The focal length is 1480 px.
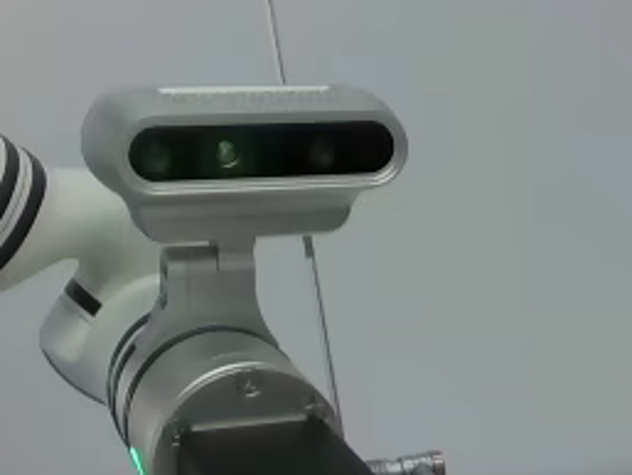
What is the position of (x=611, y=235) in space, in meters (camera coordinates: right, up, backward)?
(0.176, 0.002, -0.880)

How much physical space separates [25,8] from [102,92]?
6.0 centimetres

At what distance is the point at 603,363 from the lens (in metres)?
0.884

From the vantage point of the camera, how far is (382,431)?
34.27 inches

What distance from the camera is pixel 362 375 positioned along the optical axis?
2.844 feet

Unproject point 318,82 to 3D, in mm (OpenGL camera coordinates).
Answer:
(1, 89, -851)

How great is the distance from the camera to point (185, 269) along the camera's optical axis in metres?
0.508

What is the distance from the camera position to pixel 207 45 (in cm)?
84.0

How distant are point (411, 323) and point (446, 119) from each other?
0.121 metres

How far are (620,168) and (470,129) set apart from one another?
0.310 feet

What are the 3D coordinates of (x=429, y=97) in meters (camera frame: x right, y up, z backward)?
(0.066, 0.081, -0.860)

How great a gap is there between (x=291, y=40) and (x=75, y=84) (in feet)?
0.403

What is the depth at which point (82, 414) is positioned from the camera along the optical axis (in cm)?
84.5

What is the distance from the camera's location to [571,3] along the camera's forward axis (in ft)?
2.846

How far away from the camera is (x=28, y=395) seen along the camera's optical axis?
840 mm

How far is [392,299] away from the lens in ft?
2.842

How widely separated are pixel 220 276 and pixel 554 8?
422mm
